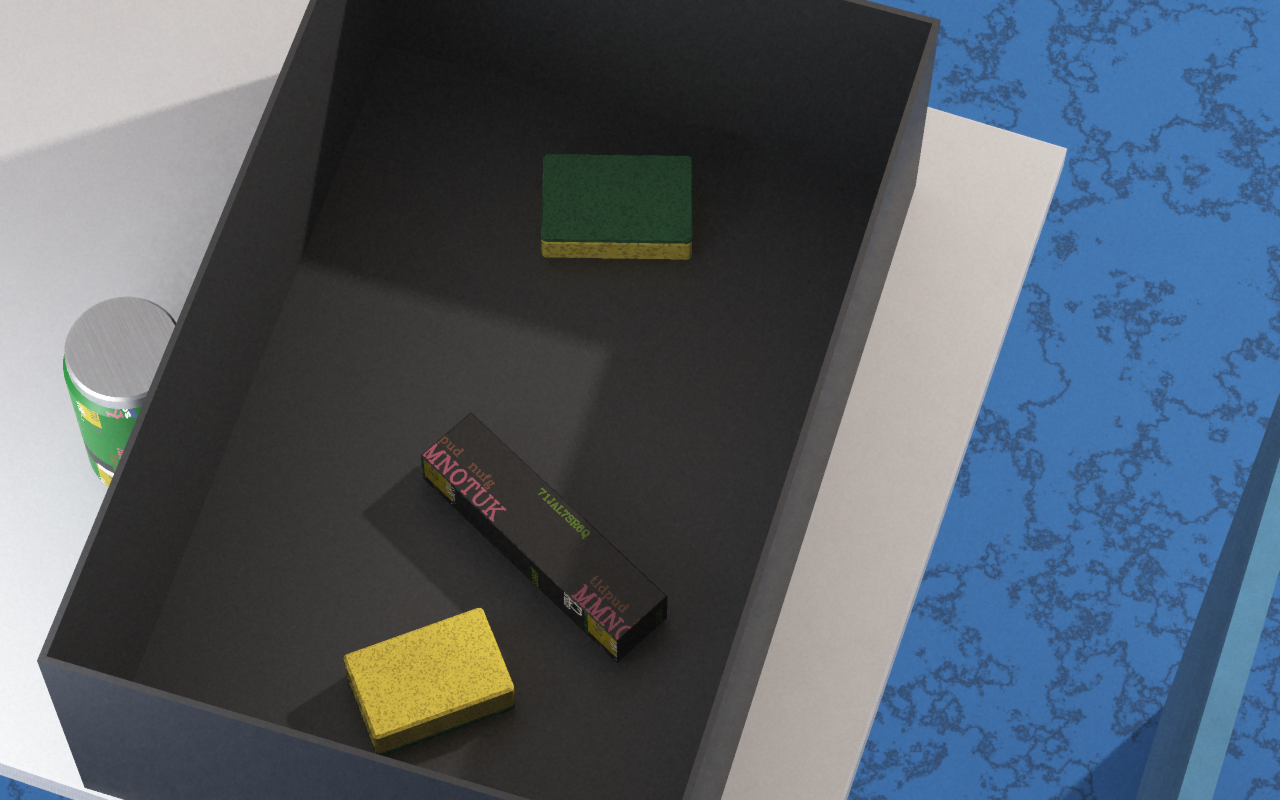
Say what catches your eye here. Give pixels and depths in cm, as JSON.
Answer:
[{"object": "sponge", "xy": [429, 682], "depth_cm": 237.4}]

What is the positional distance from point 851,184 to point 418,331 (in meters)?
0.33

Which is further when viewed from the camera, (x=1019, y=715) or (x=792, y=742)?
(x=1019, y=715)

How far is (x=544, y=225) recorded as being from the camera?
253.2cm

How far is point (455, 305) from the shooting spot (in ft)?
8.32

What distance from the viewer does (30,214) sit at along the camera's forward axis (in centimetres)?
257.1

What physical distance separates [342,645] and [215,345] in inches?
8.61

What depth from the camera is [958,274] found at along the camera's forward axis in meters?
2.55

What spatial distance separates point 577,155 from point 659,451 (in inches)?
8.88

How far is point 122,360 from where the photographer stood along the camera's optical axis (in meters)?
2.35

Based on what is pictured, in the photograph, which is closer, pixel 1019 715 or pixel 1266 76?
pixel 1019 715

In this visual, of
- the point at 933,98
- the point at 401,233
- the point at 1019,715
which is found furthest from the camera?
the point at 933,98

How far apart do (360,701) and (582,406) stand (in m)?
0.27

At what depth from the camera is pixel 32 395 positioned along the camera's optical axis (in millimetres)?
2508

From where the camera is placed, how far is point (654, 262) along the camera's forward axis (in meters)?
2.55

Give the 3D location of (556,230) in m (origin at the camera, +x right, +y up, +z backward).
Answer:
(-0.058, 0.118, -2.530)

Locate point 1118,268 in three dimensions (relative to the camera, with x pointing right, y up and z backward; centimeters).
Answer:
(47.7, 13.1, -362.7)

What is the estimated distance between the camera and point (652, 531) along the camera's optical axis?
246.2 centimetres
